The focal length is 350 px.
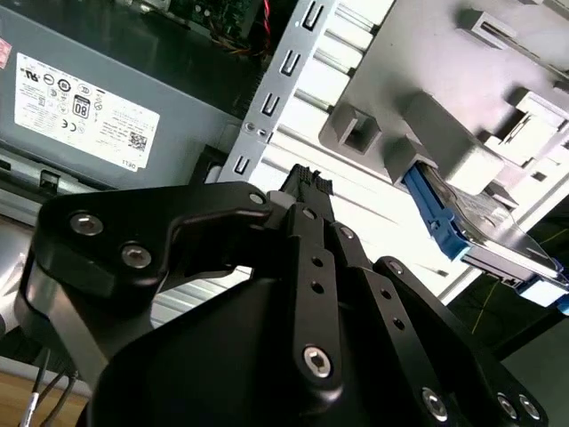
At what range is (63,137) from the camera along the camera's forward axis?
0.676 ft

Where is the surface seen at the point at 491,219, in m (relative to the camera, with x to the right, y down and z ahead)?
(0.168, 0.006, 0.283)

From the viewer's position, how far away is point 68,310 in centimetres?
6.9

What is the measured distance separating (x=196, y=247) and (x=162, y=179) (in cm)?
13.4

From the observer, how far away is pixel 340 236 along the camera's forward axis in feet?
0.398

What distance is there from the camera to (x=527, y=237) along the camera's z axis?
0.947ft

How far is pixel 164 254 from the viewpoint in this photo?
2.97 inches

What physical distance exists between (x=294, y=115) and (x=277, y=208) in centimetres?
24.8

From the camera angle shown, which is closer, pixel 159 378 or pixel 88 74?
pixel 159 378

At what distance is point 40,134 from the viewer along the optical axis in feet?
0.674

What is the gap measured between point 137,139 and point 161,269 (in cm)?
15.5

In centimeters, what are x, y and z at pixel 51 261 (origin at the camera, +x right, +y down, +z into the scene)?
(-4.6, 1.0, 6.9)

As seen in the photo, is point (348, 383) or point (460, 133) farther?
point (460, 133)

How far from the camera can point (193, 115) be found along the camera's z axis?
0.196m

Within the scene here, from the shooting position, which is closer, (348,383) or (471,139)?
(348,383)

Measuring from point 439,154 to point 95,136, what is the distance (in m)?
0.223

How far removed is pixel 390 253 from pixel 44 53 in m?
0.395

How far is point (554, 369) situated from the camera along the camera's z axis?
148.6cm

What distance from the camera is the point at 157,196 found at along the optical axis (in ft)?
0.299

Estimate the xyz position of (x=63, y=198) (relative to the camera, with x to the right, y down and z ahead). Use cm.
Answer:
(-4.7, -0.3, 7.5)

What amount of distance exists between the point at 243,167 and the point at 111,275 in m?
0.135

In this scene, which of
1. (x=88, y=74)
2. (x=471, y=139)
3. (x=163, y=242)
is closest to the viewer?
(x=163, y=242)

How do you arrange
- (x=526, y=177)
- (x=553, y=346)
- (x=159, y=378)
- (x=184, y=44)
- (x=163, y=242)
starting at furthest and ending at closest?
(x=553, y=346), (x=526, y=177), (x=184, y=44), (x=163, y=242), (x=159, y=378)
